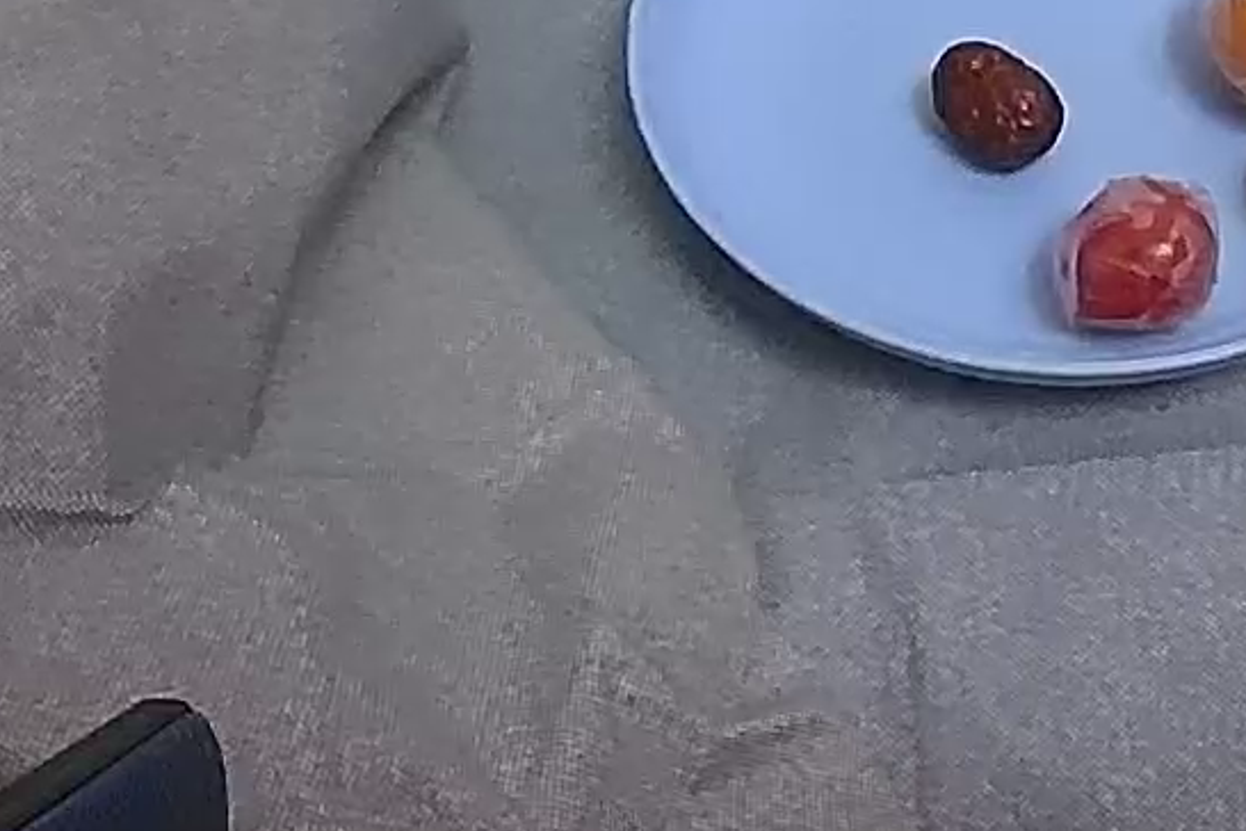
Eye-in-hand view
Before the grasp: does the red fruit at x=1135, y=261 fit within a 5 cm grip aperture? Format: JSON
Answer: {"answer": true}
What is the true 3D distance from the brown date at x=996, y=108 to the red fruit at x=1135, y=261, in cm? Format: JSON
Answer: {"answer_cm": 5.4}
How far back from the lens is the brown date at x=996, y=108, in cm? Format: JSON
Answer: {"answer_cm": 35.9}
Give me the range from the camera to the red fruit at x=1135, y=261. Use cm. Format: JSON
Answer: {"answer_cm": 32.3}
